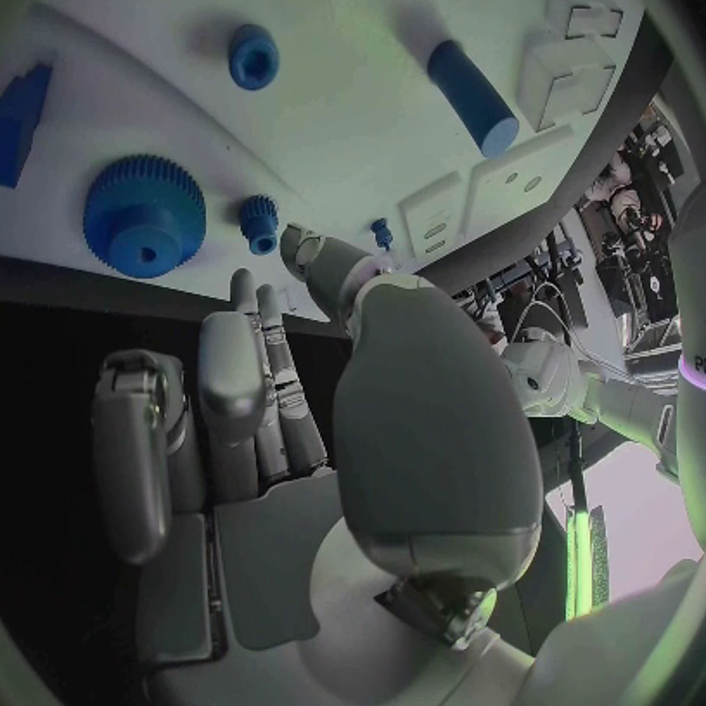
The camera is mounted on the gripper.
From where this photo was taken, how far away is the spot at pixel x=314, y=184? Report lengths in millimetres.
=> 109 millimetres.
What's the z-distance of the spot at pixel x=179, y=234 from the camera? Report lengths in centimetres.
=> 8.2 centimetres.
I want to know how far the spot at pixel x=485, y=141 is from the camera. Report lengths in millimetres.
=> 58 millimetres.
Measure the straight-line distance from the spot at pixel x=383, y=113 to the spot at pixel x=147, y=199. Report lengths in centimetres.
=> 10.6 centimetres.
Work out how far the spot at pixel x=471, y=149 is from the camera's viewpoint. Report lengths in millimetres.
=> 130 millimetres.
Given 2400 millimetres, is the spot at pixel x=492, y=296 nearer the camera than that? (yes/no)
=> Yes.
